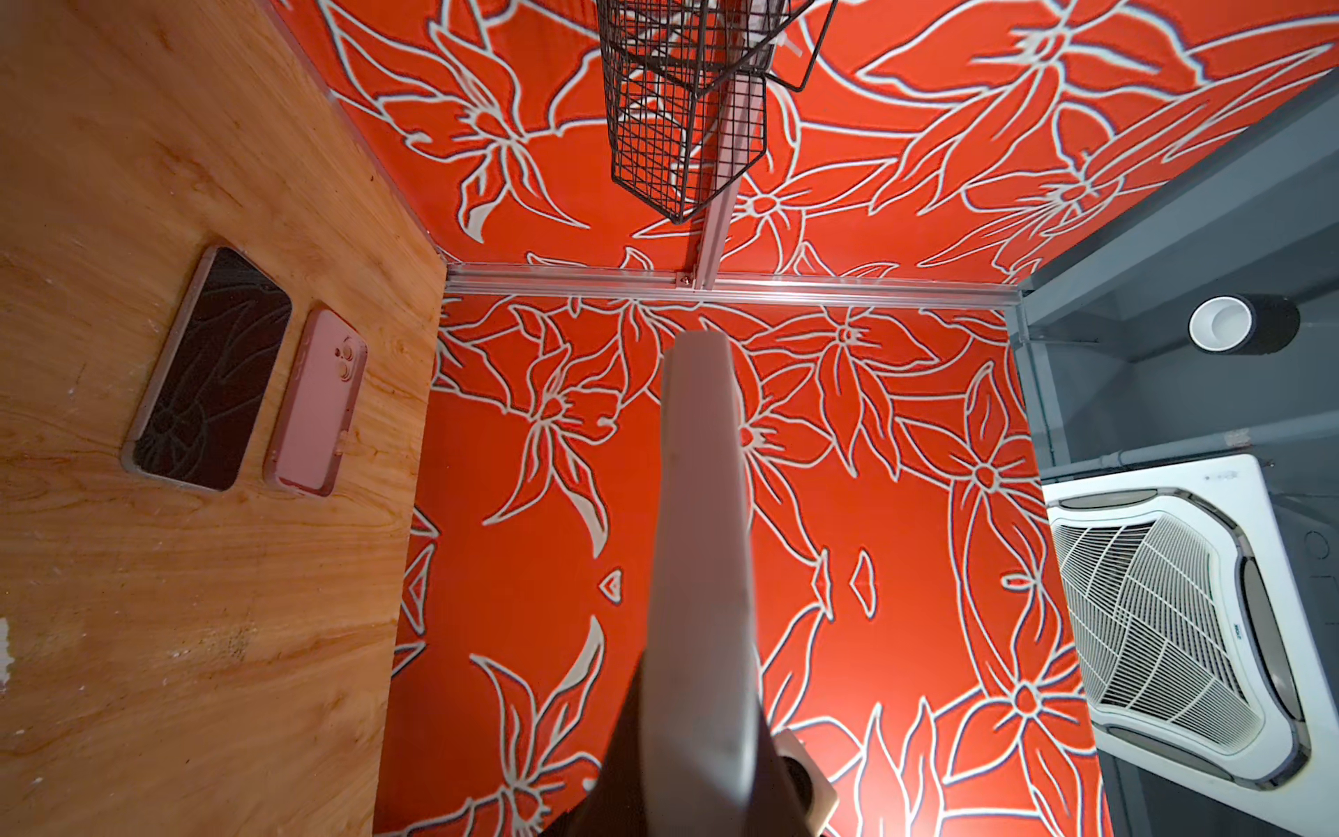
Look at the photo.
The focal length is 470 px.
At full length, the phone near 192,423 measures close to 0.146 m.
